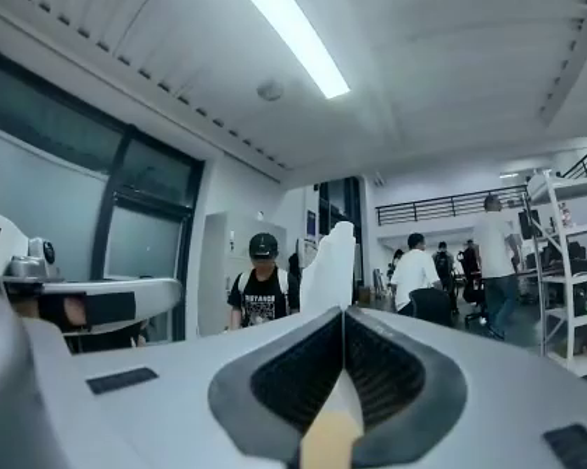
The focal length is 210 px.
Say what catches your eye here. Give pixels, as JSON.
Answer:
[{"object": "thin white tissue", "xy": [334, 258]}]

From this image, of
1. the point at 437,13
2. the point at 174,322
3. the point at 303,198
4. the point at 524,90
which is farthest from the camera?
the point at 303,198

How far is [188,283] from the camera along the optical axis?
2.271 metres

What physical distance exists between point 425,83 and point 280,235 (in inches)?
87.81

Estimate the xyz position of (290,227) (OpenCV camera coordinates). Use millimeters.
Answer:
(-47, -109, 3435)

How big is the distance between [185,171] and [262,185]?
40.44 inches

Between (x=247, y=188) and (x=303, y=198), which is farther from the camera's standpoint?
(x=303, y=198)

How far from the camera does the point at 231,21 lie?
1.052m

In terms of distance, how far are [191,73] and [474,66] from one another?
8.066 ft

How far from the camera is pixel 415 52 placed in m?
1.056

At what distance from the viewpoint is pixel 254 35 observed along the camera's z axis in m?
1.161

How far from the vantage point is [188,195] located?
2.492 m

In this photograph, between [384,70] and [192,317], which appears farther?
[192,317]

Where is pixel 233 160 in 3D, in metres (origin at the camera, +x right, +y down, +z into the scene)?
(-0.775, -0.898, 2.569)

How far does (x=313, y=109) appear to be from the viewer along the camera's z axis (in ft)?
6.227

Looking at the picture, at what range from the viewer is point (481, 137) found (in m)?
1.587

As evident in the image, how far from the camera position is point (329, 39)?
3.689 ft

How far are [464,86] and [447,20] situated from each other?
72.0 cm
